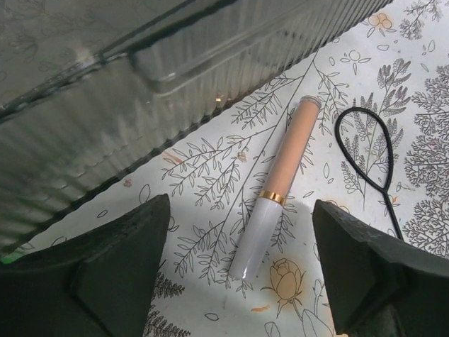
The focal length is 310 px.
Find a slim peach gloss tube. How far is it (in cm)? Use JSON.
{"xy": [254, 244], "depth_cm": 14.5}
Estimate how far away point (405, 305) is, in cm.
6.6
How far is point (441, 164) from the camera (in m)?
0.18
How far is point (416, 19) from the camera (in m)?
0.22
